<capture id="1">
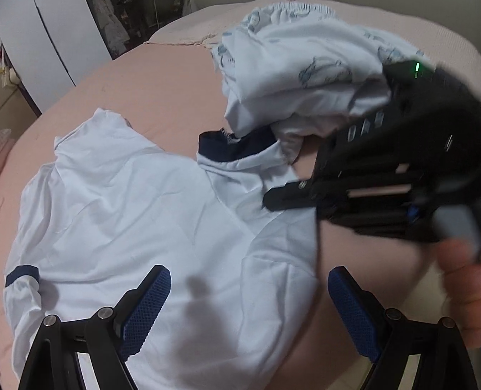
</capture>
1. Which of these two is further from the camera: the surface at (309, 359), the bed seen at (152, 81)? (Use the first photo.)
bed seen at (152, 81)
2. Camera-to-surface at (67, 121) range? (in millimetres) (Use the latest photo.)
450
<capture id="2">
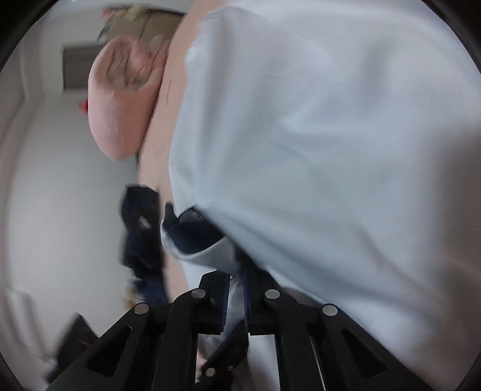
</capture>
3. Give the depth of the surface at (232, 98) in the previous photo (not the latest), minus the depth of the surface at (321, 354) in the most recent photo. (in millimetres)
97
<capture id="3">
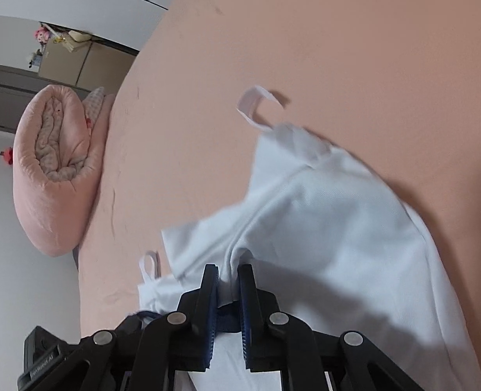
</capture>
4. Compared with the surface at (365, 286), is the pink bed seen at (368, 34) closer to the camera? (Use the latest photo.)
No
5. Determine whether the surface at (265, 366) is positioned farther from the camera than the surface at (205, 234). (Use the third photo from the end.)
No
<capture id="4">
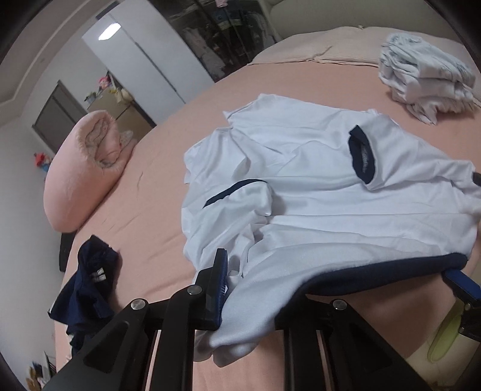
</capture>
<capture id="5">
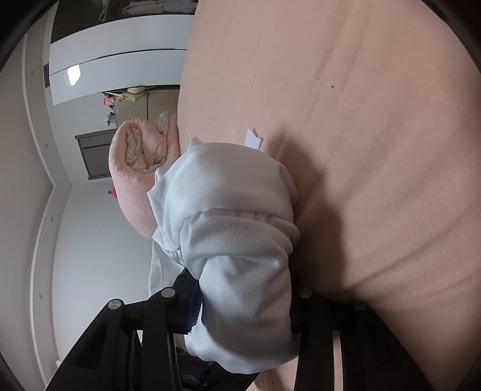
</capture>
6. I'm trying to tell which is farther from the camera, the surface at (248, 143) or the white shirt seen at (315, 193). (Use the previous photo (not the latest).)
surface at (248, 143)
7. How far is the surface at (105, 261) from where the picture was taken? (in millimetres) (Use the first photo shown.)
153
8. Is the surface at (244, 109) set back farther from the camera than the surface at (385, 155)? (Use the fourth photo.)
Yes
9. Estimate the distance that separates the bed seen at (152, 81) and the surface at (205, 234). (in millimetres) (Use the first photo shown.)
418
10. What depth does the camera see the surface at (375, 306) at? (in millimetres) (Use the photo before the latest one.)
95
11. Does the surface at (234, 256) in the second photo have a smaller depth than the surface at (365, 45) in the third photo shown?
Yes
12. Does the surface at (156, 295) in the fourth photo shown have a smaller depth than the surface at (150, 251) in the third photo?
Yes
